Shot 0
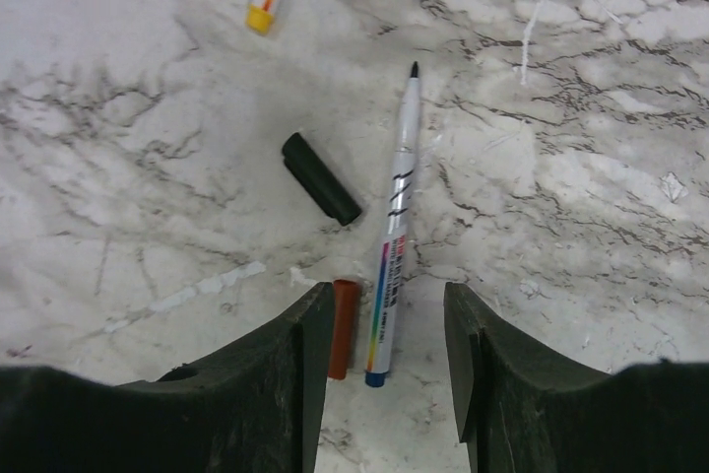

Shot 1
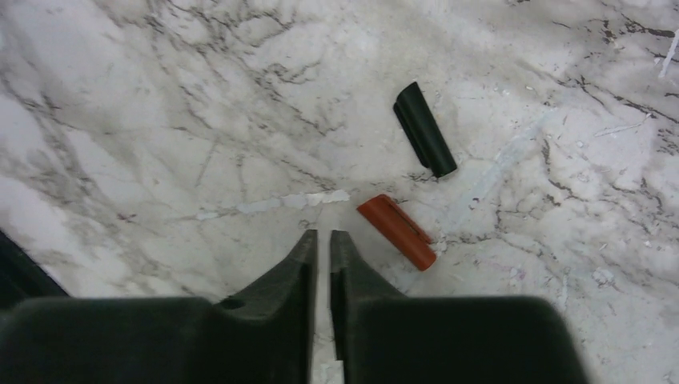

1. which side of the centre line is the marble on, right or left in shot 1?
left
